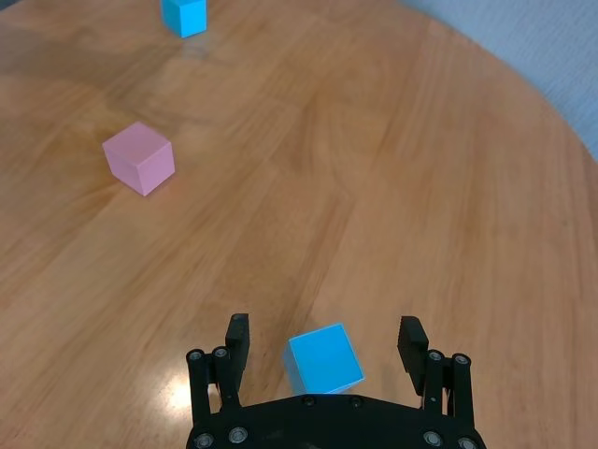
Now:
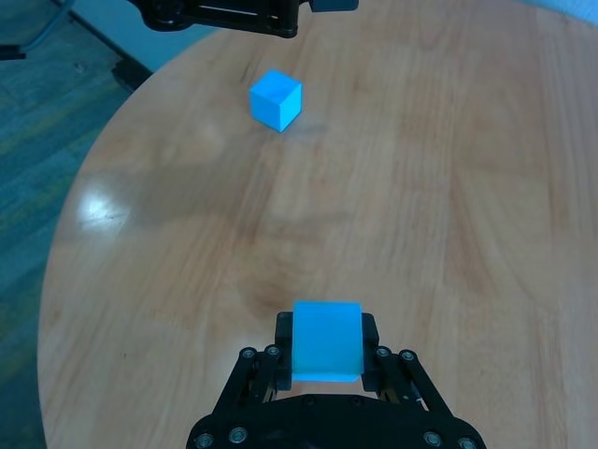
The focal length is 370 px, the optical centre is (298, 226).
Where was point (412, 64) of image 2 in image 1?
[315, 26]
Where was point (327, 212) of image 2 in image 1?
[195, 95]
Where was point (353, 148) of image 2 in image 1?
[238, 62]
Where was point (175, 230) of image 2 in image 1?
[58, 75]
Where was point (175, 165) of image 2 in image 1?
[80, 36]
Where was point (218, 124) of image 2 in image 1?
[131, 22]
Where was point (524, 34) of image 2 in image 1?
[415, 31]
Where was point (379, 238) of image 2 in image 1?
[230, 120]
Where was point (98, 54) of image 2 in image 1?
hidden
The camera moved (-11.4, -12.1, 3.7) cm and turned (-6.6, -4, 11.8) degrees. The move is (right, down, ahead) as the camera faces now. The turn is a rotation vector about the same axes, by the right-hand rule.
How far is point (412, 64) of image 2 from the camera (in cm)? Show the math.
Same point in image 1: (315, 26)
Lens distortion: small
With the camera's turn undone = (315, 26) rotated by (6.6, 4, -11.8) degrees = (294, -35)
Shift in x = 294 − 412 = -118 px
Pixels from centre = 294 − 298 = -4 px
Depth = (focal length × move right − pixels from centre × move ahead) / shift = (370 × (-11.4) − (-4) × 3.7) / (-118) = (-4218 − (-14.8)) / (-118) = -4203.2 / (-118) = 35.6 cm
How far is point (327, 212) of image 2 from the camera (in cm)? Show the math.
Same point in image 1: (195, 95)
Lens distortion: small
With the camera's turn undone = (195, 95) rotated by (6.6, 4, -11.8) degrees = (189, 71)
Shift in y = 71 − 212 = -141 px
Pixels from centre = 71 − 226 = -155 px
Depth = (focal length × move down − pixels from centre × move ahead) / shift = (370 × (-12.1) − (-155) × 3.7) / (-141) = (-4477 − (-573.5)) / (-141) = -3903.5 / (-141) = 27.7 cm
